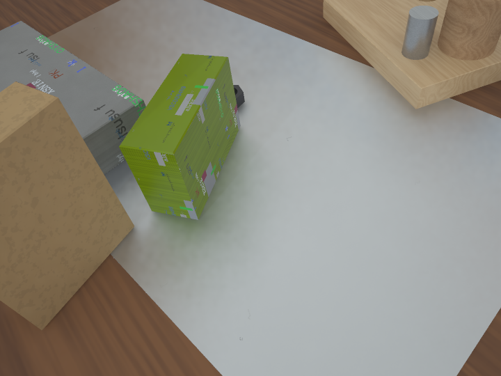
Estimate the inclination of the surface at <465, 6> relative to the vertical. ~0°
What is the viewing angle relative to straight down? ~40°
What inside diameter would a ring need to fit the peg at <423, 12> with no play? ~0.8 inches
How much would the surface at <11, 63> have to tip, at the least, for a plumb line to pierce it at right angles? ~0°
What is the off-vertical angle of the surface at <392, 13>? ~90°
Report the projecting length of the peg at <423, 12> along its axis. ~1.3 inches
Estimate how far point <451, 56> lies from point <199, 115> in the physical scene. ~8.2 inches
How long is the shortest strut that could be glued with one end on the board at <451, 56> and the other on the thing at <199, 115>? ~5.1 inches
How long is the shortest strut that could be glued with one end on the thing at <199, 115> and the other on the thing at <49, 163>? ~0.6 inches
